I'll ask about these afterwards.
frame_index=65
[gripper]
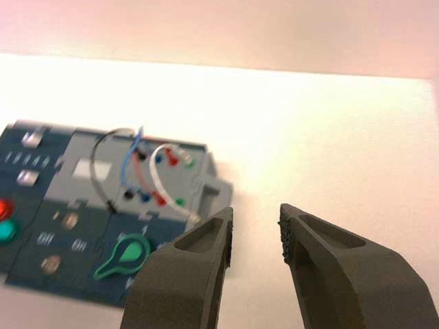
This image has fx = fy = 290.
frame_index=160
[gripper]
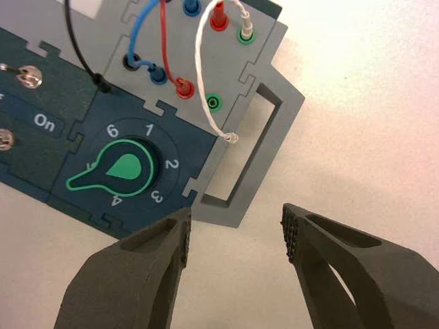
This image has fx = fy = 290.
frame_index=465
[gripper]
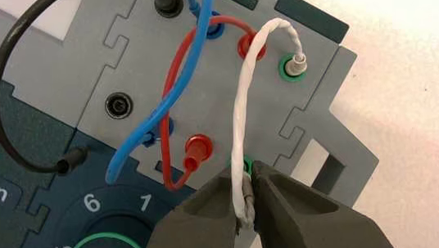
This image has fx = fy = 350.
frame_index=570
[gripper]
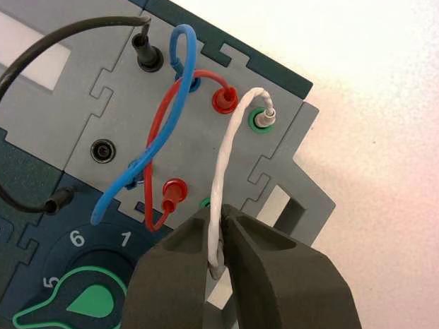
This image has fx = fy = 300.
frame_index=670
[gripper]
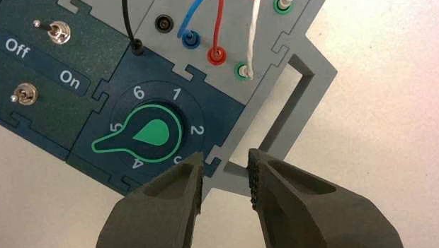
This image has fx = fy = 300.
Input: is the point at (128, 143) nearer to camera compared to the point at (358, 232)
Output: no
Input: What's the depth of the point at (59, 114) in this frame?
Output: roughly 23 centimetres
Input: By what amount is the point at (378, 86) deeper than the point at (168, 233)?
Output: roughly 25 centimetres
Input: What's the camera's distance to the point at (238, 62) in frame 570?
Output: roughly 16 centimetres
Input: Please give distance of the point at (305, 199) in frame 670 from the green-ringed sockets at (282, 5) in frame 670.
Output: roughly 17 centimetres
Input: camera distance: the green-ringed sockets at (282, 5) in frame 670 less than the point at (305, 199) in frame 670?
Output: no
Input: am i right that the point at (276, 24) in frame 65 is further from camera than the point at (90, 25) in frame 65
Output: no
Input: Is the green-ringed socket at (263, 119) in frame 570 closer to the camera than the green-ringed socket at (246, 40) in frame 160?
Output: yes
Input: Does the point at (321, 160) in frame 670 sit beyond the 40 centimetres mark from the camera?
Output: no
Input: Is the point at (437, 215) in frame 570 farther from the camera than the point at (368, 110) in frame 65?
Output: no
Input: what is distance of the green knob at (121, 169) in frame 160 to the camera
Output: roughly 21 centimetres
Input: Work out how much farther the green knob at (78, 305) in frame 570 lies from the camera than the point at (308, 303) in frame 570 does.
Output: roughly 8 centimetres
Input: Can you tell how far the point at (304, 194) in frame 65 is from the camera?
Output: roughly 45 centimetres
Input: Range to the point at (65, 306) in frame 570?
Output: roughly 15 centimetres
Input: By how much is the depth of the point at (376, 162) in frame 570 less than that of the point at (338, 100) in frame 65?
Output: 25 centimetres
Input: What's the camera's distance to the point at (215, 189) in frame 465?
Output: roughly 11 centimetres
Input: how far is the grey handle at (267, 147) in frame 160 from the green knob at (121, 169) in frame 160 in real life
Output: roughly 11 centimetres
